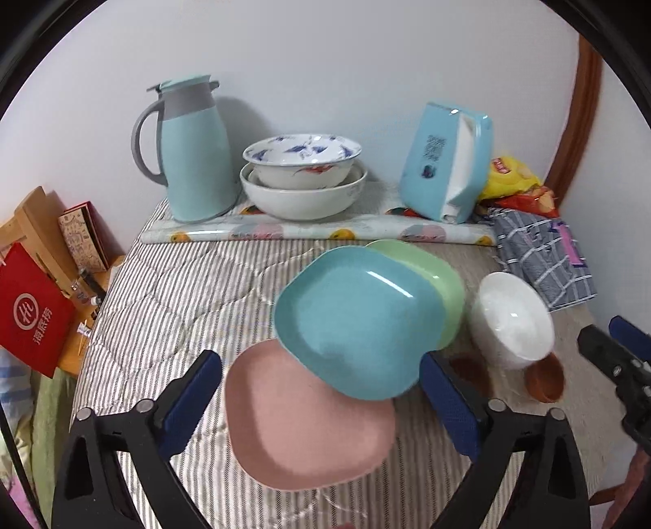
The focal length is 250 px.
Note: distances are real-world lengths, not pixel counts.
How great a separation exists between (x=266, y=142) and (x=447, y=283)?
0.363 metres

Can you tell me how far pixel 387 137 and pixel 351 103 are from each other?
0.100 meters

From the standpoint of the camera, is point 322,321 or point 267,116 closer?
point 322,321

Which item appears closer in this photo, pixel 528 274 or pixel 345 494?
pixel 345 494

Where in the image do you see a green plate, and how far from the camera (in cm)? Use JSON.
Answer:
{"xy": [443, 285], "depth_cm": 29.4}

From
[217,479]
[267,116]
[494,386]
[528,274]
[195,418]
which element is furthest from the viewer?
[267,116]

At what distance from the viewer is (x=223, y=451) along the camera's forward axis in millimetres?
181

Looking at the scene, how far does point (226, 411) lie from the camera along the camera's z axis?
0.608ft

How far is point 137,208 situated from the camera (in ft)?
1.563

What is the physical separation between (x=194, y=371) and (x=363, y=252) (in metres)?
0.206

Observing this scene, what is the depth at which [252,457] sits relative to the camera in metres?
0.167

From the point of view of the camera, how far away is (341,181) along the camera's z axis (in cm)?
33.9

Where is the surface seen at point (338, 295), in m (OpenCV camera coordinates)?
(0.017, 0.012, 0.248)

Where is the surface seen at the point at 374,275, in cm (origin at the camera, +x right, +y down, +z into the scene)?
(5.5, -0.8, 25.4)

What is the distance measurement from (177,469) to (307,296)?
0.739 ft

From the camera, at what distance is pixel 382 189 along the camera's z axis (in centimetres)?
45.7

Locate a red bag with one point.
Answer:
[32,318]

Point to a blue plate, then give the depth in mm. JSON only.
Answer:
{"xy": [354, 321], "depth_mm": 235}

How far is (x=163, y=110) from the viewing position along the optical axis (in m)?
0.238

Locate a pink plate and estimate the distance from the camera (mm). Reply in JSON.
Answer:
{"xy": [309, 427], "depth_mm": 199}

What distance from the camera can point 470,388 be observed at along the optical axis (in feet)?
0.236
